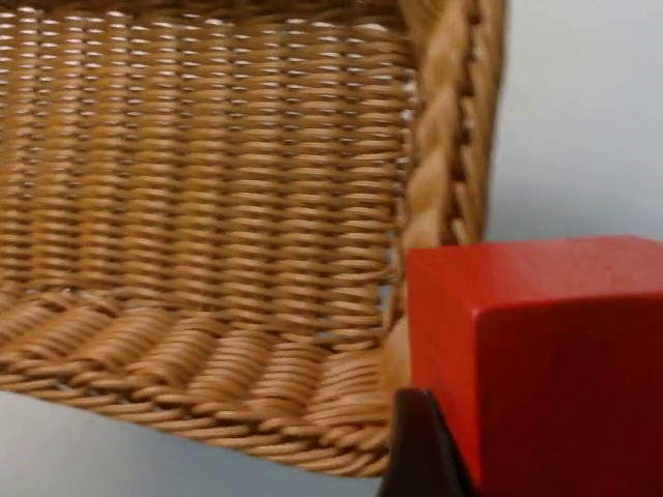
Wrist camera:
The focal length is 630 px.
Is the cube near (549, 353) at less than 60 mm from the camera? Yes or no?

No.

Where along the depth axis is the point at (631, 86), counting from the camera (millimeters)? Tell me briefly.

From the viewpoint of this photo, the point at (631, 86) is 339 mm away.

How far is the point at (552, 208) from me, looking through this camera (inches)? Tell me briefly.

Along the camera's viewing axis, the point at (552, 208) is 13.4 in out.

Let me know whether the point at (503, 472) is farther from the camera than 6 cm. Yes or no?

Yes.

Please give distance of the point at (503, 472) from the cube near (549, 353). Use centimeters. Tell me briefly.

The 3D distance between the point at (503, 472) and the cube near (549, 353) comes to 1.8 cm.

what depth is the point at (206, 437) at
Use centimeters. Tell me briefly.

The estimated depth of the point at (206, 437) from the camera is 20.6 cm.

